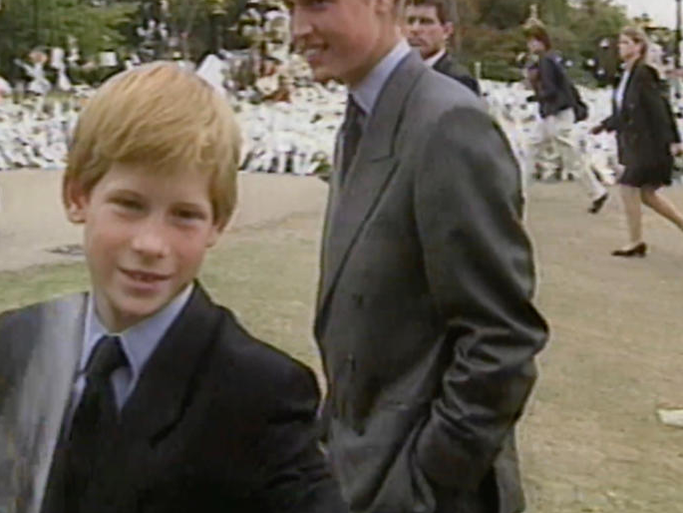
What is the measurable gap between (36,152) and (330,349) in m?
12.4

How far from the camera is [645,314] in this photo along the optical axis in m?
7.57

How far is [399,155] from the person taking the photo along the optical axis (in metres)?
1.75

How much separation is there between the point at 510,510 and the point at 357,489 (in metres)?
0.21

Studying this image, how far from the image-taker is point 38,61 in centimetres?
1704

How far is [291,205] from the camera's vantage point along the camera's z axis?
11.8 metres

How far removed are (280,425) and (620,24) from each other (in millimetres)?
23297

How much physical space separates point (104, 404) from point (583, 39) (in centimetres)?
2429

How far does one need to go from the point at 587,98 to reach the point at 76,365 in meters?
18.2

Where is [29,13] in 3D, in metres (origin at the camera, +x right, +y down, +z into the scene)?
(-3.71, -2.89, 17.77)

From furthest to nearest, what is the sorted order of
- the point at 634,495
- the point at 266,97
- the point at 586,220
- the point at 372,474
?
the point at 266,97
the point at 586,220
the point at 634,495
the point at 372,474

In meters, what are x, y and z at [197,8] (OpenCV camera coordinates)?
(-1.04, -1.80, 10.88)

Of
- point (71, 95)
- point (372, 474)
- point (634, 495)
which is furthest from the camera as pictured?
point (71, 95)

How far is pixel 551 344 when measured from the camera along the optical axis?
6698mm

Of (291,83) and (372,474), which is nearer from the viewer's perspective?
(372,474)

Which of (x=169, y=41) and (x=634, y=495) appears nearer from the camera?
(x=634, y=495)

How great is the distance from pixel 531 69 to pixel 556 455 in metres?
8.85

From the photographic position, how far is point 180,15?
1042 cm

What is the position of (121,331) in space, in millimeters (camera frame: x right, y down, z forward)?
(-172, 59, 1170)

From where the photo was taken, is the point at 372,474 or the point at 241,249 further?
the point at 241,249

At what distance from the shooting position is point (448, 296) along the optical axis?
5.68 feet

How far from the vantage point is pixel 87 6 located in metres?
17.4

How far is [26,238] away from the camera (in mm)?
9217
